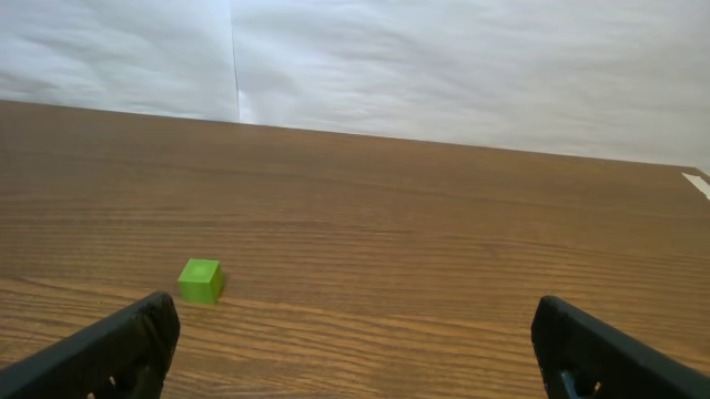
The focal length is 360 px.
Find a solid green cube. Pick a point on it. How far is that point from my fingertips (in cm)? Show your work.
Where the fingertips would meet: at (354, 314), depth ~ 9.9 cm
Solid green cube: at (201, 280), depth ~ 29.6 cm
Ahead = object depth - fingertip depth = 29.6 - 9.9 = 19.7 cm
Right of the fingertips ~ -12.4 cm
Down from the fingertips ~ 3.3 cm
Distance = sqrt(ahead**2 + right**2 + down**2) = sqrt(19.7**2 + (-12.4)**2 + 3.3**2) = 23.5 cm
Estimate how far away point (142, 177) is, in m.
0.468
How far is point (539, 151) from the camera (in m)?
0.638
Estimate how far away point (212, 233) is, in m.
0.386
